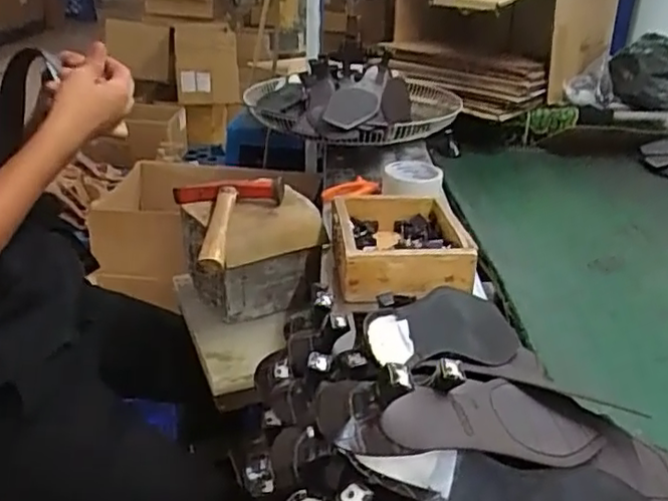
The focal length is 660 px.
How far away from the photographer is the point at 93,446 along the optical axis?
0.806 meters

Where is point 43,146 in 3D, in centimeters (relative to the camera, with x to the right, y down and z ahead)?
(-28.7, -10.4, 66.9)

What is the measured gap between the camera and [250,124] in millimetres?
1785

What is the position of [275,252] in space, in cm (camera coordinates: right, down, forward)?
(-7.6, 0.3, 87.0)

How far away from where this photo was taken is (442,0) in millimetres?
1532

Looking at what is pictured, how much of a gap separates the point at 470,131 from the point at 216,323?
885 mm

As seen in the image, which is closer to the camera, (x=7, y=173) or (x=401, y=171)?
(x=7, y=173)

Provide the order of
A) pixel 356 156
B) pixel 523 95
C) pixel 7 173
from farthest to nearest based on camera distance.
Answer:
pixel 523 95, pixel 356 156, pixel 7 173

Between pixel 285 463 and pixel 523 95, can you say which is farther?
pixel 523 95

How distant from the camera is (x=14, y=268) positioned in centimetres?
76.7

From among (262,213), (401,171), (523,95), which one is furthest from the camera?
(523,95)

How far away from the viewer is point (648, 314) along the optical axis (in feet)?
2.548

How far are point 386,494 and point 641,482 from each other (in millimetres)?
211

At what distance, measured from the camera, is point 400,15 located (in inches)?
70.58

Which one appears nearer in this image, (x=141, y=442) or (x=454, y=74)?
(x=141, y=442)

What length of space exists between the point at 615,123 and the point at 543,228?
0.712 m

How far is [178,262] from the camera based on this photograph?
1408mm

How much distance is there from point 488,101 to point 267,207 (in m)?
0.780

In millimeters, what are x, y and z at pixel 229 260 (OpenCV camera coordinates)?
(-132, 13, 843)

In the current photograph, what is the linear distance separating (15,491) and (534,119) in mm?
1323

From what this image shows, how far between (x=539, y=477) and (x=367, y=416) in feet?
0.442

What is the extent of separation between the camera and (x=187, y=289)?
1053 millimetres

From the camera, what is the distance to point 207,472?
859 millimetres
